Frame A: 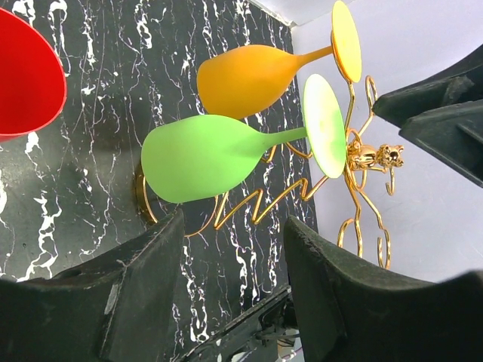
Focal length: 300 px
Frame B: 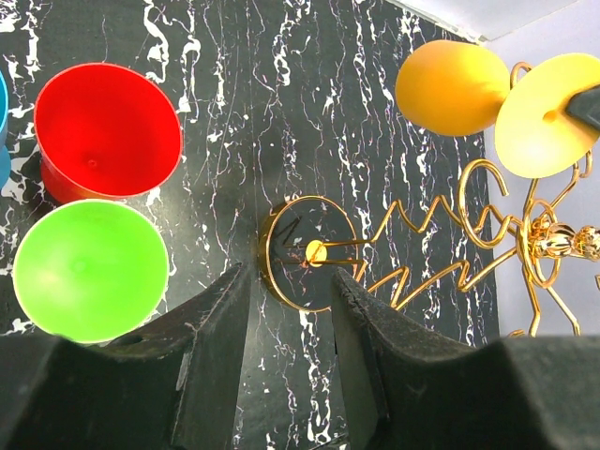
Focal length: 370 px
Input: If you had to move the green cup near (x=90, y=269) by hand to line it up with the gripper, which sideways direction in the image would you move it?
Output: right
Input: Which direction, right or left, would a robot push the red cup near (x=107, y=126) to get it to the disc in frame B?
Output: right
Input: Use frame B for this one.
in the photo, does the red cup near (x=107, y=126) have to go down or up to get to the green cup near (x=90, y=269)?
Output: down
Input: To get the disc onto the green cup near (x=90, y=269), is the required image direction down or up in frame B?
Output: down
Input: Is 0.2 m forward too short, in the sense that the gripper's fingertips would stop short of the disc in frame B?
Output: no
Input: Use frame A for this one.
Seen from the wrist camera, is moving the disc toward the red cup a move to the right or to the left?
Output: left
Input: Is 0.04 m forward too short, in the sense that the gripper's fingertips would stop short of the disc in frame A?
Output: yes
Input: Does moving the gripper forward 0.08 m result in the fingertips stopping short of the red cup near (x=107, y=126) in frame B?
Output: yes
